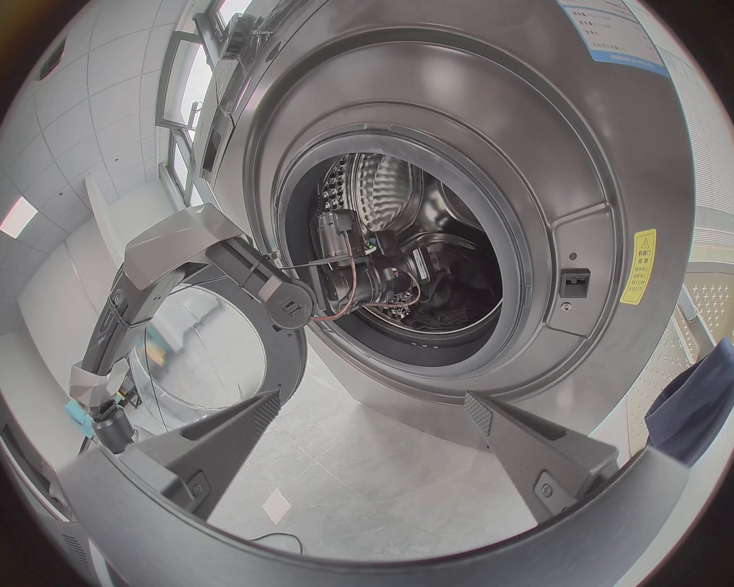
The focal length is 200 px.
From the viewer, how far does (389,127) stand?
0.363 feet

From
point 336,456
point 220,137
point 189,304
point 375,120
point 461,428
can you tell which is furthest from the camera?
point 336,456

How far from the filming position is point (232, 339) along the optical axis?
0.311m

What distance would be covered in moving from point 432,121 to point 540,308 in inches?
6.13

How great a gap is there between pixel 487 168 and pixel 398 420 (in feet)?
1.972

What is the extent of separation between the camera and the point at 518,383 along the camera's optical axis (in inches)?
7.04

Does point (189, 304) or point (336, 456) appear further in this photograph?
point (336, 456)

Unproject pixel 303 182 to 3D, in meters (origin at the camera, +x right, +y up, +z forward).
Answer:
(-0.071, 0.122, 0.197)

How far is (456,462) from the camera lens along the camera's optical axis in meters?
0.351

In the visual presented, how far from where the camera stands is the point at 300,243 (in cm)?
29.6

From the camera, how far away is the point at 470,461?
340 millimetres

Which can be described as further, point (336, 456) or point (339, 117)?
point (336, 456)

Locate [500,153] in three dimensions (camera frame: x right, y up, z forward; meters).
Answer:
(0.078, 0.082, 0.089)

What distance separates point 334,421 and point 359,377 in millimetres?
303

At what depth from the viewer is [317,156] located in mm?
152

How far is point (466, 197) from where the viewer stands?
0.373 feet

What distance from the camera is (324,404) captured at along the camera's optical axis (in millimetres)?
658

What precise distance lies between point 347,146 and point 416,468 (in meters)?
0.610

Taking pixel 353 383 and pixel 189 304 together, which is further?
pixel 353 383

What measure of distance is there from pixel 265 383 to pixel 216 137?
0.450m

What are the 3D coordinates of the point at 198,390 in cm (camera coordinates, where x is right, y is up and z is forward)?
(-36.5, -21.2, 31.9)

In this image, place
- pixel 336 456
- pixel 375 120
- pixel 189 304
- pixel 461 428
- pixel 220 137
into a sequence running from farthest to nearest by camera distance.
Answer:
pixel 336 456
pixel 461 428
pixel 189 304
pixel 220 137
pixel 375 120

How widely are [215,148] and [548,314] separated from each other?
1.500 feet
